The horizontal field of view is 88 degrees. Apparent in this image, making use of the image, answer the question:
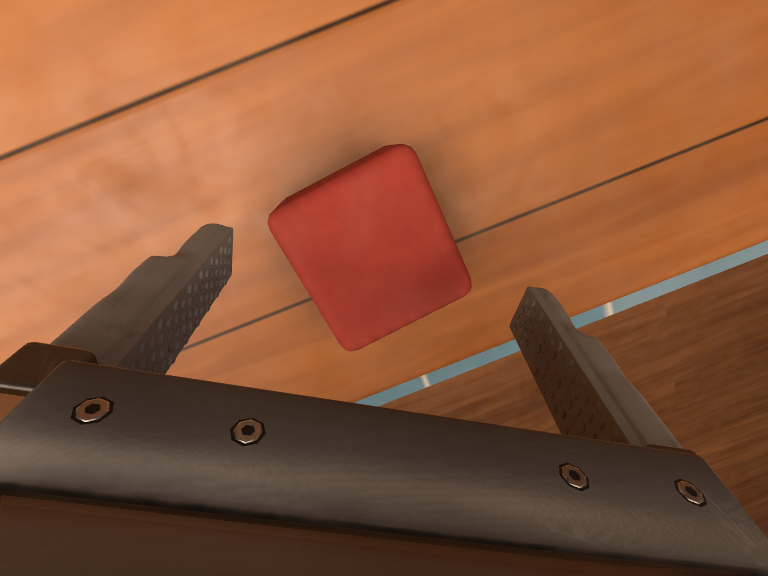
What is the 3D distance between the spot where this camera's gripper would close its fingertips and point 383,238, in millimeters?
47

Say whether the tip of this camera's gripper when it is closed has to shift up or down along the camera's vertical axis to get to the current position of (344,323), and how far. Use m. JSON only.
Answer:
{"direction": "down", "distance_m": 0.021}

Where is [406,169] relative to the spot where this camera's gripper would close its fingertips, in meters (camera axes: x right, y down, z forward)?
(0.011, -0.052, 0.032)

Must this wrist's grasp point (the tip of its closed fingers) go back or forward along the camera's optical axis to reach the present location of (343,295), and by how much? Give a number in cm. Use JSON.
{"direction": "forward", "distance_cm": 4.9}

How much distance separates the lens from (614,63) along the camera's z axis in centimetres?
23.8

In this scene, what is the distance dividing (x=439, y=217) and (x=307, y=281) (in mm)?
72

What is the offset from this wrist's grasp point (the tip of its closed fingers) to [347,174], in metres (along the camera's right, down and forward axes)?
(-0.016, -0.050, 0.033)

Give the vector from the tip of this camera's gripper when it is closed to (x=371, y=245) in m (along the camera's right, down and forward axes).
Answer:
(-0.005, -0.018, 0.042)

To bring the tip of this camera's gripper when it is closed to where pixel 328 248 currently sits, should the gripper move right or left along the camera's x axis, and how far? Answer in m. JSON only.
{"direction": "left", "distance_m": 0.026}

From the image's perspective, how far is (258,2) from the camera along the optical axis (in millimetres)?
207

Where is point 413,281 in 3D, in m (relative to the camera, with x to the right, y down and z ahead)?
(0.015, -0.003, 0.203)

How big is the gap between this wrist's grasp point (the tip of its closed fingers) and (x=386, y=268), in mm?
47

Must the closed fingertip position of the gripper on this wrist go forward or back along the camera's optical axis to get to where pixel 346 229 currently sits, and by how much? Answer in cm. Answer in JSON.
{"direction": "forward", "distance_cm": 3.8}

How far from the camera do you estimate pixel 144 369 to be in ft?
0.297

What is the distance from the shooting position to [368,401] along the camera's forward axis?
1.198 feet

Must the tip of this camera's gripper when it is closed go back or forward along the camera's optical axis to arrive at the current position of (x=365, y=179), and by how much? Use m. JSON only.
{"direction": "forward", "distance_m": 0.032}

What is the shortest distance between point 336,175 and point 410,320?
3.27 inches

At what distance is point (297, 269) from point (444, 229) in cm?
7.5

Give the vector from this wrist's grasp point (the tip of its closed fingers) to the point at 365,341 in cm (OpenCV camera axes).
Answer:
(-0.9, 3.1, 5.9)

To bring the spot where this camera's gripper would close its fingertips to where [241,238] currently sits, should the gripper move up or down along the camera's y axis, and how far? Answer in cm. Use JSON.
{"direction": "up", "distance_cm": 2.7}
